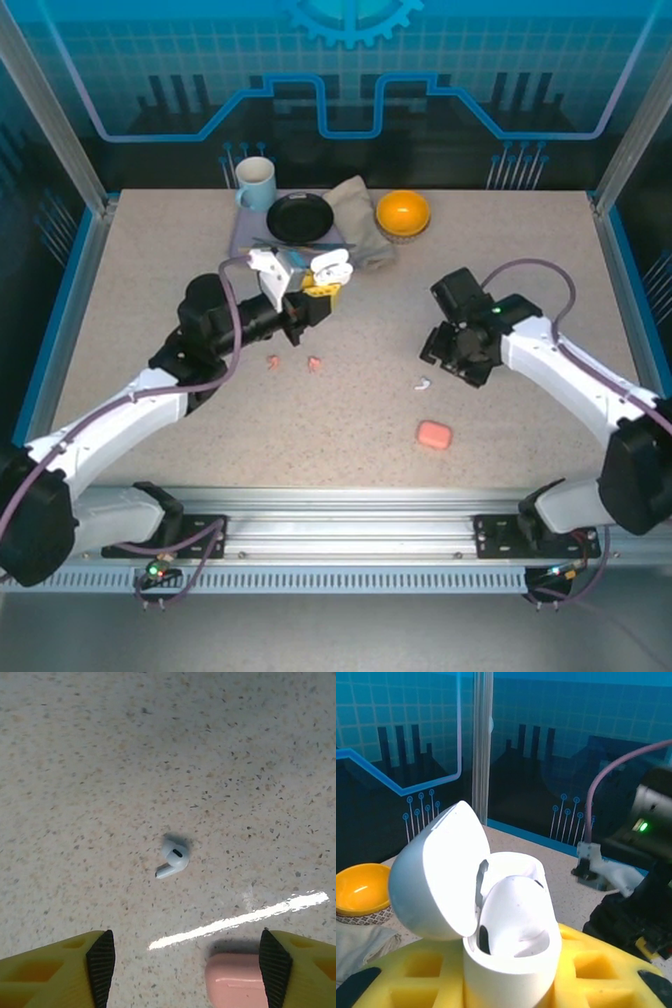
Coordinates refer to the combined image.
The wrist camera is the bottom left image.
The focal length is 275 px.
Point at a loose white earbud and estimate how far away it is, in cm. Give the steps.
Pixel: (173, 860)
Edges: (170, 875), (178, 844)
Apparent span = √((178 − 170)² + (875 − 844)²) = 32 px
Actual span ≈ 2.3 cm
Distance = focal length × actual span ÷ apparent span = 275 × 2.3 ÷ 32 = 19.8 cm
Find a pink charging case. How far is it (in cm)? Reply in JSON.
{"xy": [234, 983], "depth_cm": 19.5}
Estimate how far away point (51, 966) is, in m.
0.070
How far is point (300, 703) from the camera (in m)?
0.153
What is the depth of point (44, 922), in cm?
23.7
